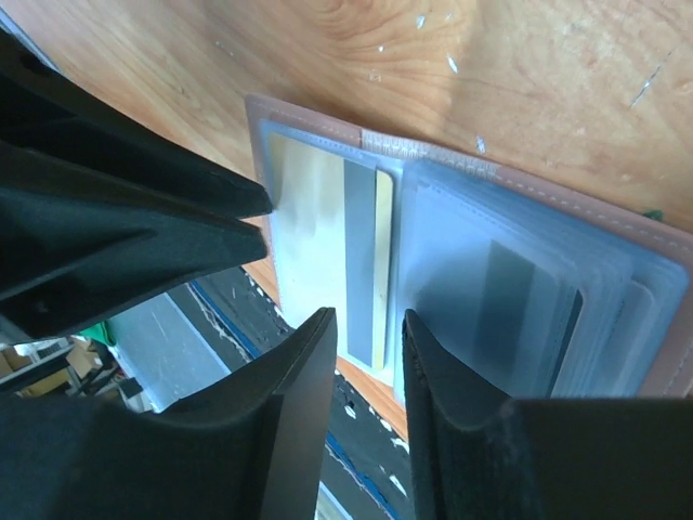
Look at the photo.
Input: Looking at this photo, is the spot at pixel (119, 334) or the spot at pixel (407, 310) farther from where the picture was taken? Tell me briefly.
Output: The more distant is the spot at pixel (119, 334).
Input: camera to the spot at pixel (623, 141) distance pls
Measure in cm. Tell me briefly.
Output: Approximately 9.2 cm.
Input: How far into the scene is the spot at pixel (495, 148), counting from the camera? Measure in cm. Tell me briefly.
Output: Roughly 11.6 cm.
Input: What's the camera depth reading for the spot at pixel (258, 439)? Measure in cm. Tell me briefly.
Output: It's 6.2 cm away.
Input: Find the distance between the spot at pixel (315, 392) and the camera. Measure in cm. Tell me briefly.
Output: Roughly 10.7 cm from the viewpoint.
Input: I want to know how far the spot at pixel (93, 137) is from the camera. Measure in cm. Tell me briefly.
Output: Around 15.1 cm.
